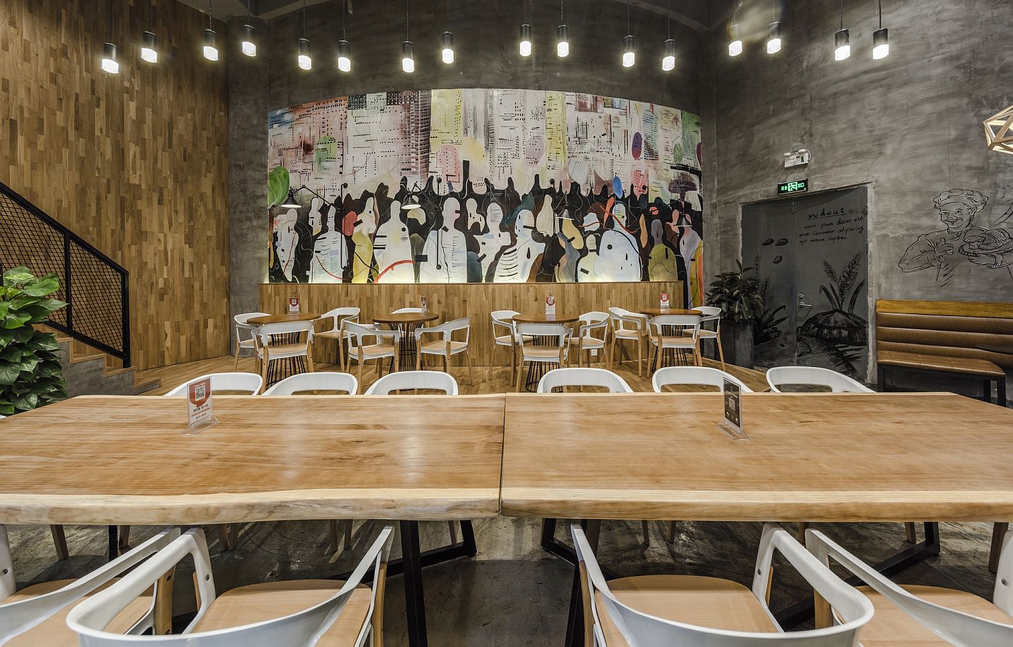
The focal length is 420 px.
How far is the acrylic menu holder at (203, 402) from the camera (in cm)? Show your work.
Edges: (204, 376), (200, 432)
Actual size: about 20.1 cm
Size in the image = sqrt((204 - 200)^2 + (432 - 376)^2) = 56 px
Distance = focal length * actual size / size in the image = 420 * 20.1 / 56 = 150.8 cm
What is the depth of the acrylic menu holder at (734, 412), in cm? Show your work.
Edges: (726, 377), (734, 439)
Actual size: about 21.7 cm
Size in the image = sqrt((734 - 726)^2 + (439 - 377)^2) = 63 px
Distance = focal length * actual size / size in the image = 420 * 21.7 / 63 = 144.7 cm
